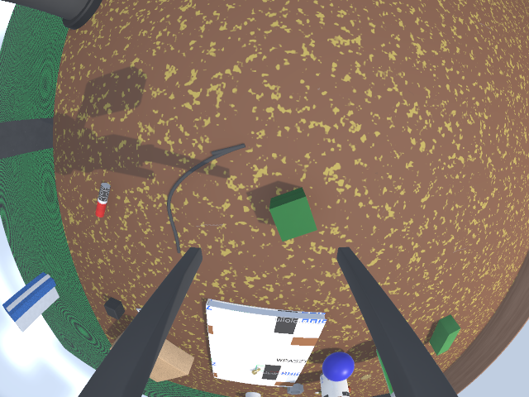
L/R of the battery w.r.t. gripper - left
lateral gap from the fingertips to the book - 1.1cm to the left
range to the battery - 22.7cm
